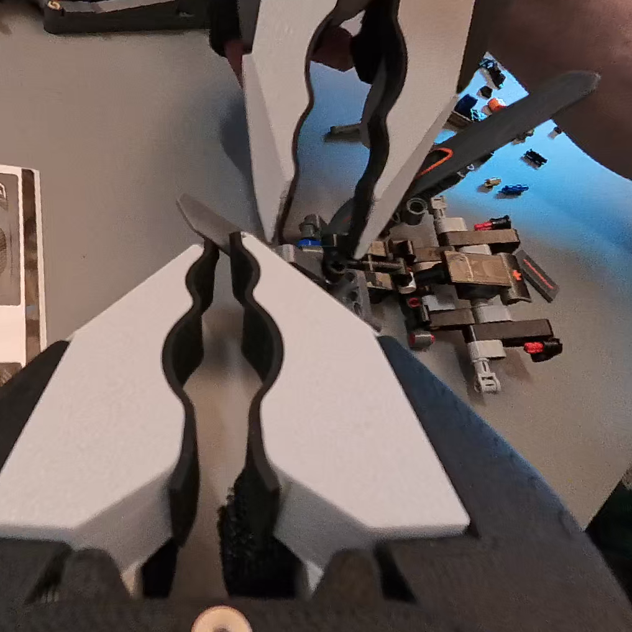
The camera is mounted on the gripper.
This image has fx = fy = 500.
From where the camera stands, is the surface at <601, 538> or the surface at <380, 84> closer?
surface at <380, 84>
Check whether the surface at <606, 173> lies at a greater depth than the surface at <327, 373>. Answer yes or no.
Yes.
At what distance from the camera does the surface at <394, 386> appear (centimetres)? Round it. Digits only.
9
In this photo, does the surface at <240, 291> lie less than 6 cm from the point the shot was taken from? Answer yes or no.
No.
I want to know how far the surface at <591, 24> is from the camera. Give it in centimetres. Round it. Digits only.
28
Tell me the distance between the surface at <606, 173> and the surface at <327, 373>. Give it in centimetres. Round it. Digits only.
48
